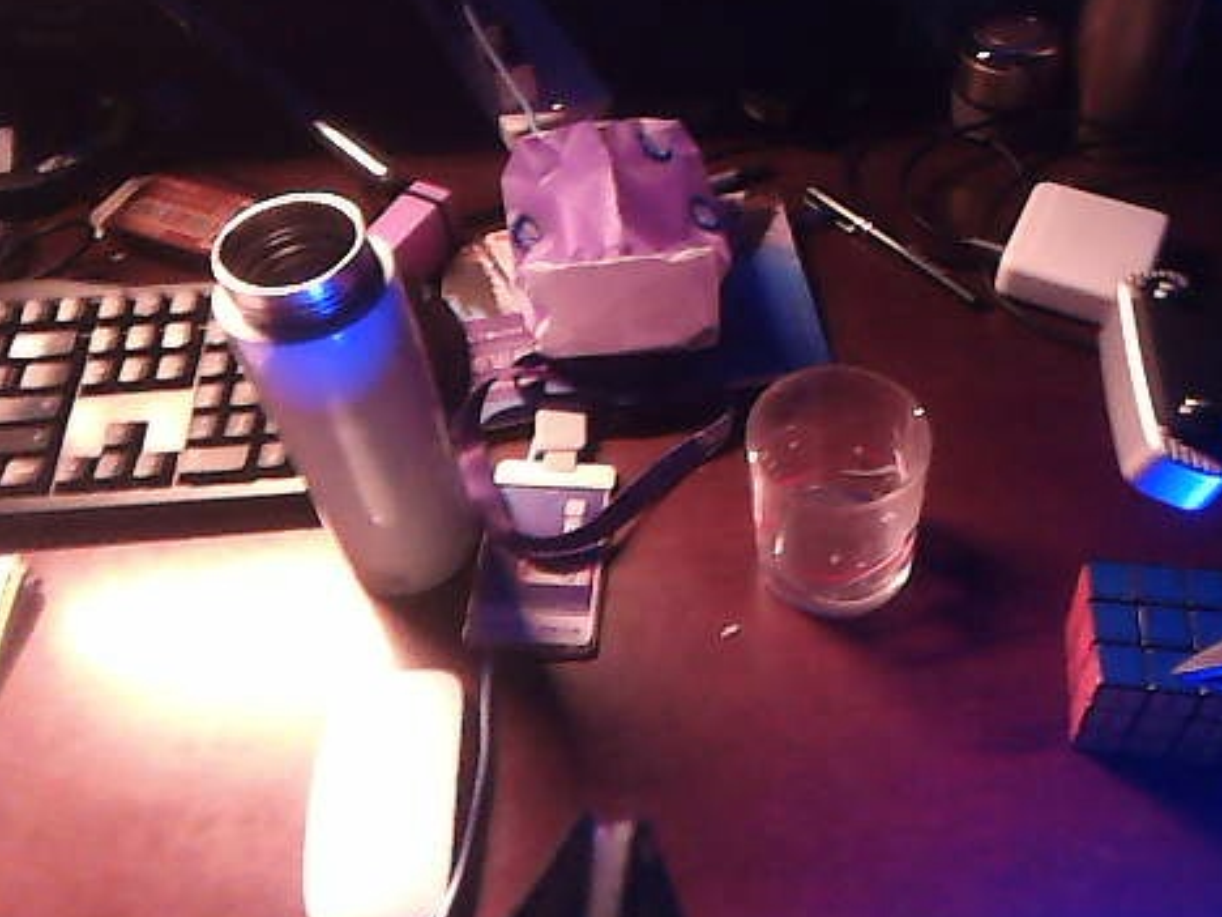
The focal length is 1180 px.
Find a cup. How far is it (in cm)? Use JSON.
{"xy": [839, 437], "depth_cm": 53.1}
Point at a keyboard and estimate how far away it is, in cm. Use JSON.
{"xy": [50, 414], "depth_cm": 61.4}
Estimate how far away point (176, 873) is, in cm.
48.2
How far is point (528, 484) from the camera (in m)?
0.600
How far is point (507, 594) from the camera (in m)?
0.558
